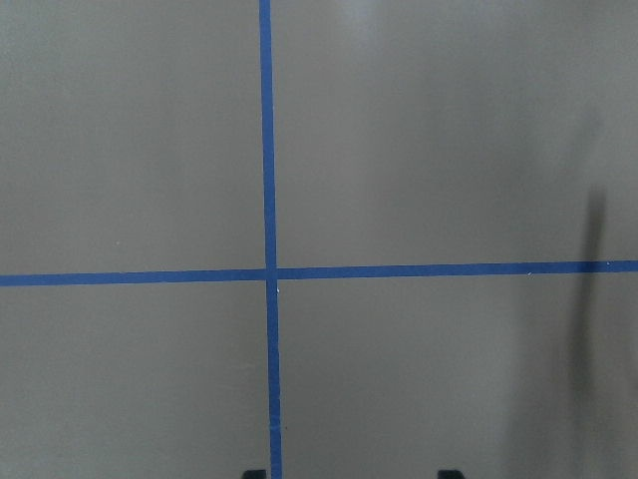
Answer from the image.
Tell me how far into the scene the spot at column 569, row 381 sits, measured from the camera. 410 mm.
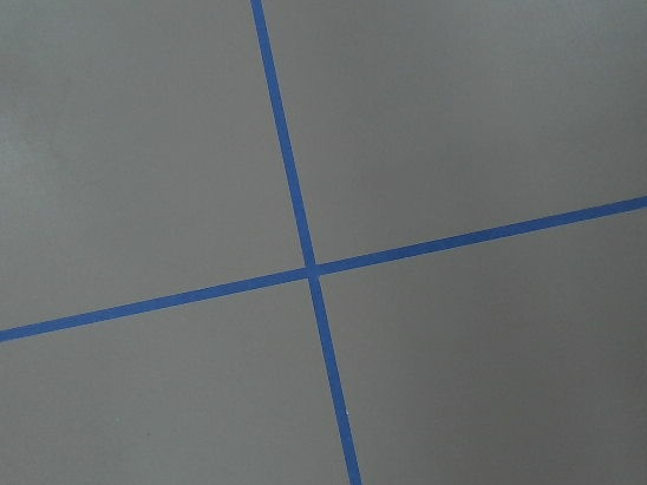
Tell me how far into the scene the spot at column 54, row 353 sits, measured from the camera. 497 mm.
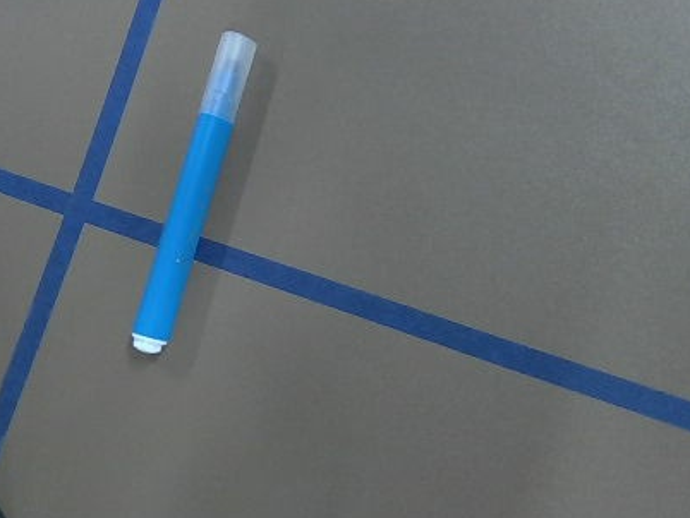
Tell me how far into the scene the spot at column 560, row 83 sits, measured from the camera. 312 mm.
